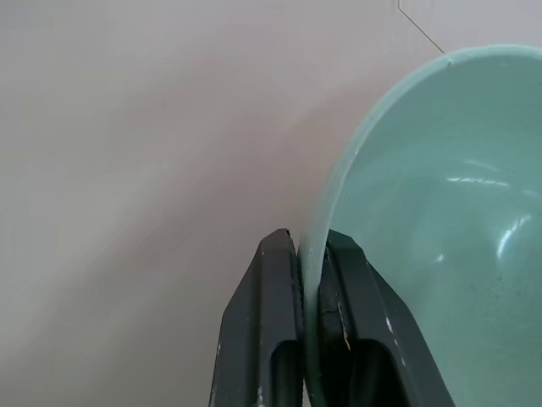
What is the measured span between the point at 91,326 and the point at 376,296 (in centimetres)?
8.7

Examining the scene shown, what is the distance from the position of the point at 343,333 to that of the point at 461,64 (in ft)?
0.21

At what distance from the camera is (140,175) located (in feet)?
0.40

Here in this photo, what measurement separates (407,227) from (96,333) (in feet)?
0.36

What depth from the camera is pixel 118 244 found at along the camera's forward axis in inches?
4.44

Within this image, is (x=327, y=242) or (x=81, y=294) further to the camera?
(x=81, y=294)

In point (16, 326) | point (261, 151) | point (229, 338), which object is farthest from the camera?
point (261, 151)

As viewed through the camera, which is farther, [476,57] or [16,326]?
[16,326]

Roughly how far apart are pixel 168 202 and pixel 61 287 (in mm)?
43

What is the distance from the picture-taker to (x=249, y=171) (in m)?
0.13

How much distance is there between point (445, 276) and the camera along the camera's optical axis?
123mm

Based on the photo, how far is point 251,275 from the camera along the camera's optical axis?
0.223ft

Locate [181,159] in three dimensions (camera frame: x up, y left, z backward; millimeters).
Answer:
(16, 32, -126)

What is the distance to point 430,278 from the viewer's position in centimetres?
12.2

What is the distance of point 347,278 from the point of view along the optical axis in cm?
6.6

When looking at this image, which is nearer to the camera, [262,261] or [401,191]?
[262,261]

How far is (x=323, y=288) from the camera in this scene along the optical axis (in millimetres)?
67

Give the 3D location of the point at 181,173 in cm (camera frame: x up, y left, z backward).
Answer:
(1.1, 3.2, -12.5)

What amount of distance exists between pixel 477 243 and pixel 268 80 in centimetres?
10.7

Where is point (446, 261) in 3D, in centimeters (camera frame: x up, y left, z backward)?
(-2.2, -6.7, -12.4)

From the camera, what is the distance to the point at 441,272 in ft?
0.40

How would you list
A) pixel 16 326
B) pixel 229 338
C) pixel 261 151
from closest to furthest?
pixel 229 338 < pixel 16 326 < pixel 261 151

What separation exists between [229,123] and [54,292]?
0.280ft
